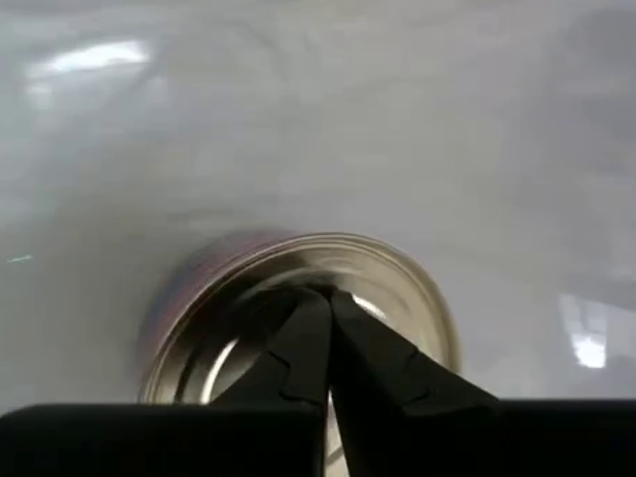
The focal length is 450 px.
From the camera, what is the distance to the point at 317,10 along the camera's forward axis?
129 millimetres

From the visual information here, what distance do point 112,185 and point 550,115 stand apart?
0.154 meters

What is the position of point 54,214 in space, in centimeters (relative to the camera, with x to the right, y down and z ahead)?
(-6.8, -0.6, 10.9)

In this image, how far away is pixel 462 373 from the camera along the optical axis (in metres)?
0.173

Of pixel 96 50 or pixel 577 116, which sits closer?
pixel 96 50

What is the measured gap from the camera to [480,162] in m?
0.161

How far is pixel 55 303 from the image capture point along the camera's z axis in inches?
4.43

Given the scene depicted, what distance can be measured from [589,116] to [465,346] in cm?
10.0

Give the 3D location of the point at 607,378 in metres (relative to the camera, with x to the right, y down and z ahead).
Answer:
(0.130, 0.063, 0.210)

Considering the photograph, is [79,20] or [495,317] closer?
[79,20]

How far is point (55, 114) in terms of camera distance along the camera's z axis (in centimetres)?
10.6

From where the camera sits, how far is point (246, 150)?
0.416 ft

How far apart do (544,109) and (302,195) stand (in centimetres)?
9.9

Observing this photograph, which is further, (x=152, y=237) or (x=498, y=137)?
(x=498, y=137)

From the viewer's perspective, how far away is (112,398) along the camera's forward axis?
123 millimetres

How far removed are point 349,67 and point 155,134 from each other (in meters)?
0.061

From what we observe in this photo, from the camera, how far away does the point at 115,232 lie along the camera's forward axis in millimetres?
116

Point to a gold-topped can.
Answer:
[390,285]
